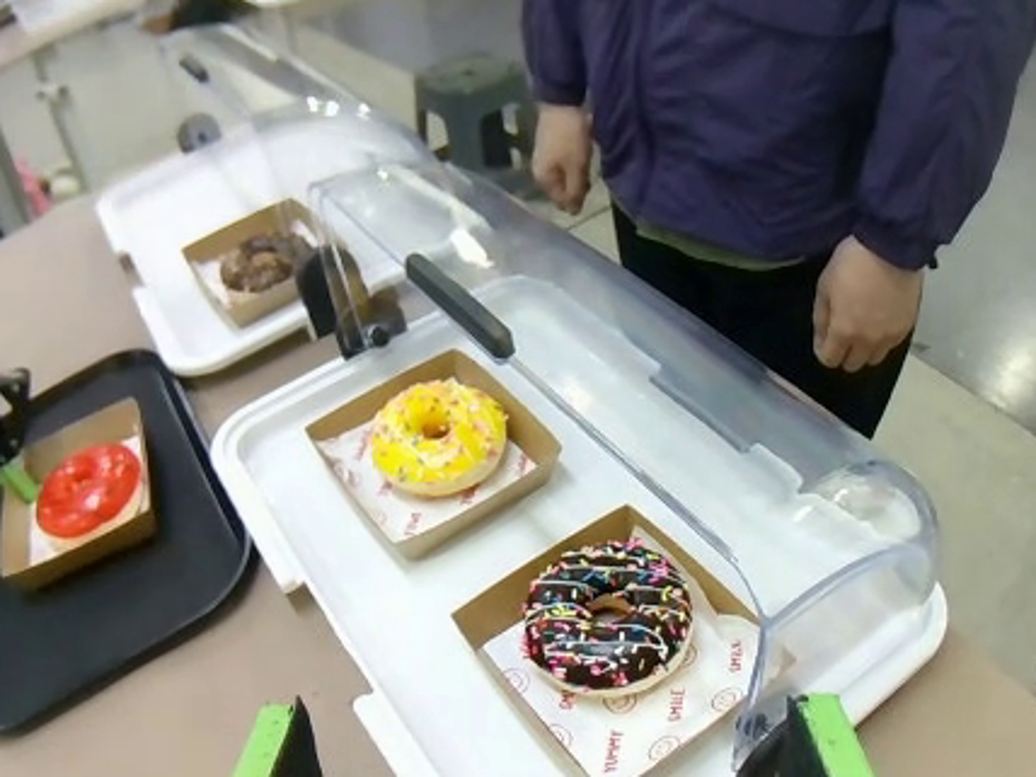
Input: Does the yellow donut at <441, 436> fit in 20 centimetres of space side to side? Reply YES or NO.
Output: YES.
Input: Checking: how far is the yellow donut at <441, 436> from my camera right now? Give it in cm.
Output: 60.2 centimetres.
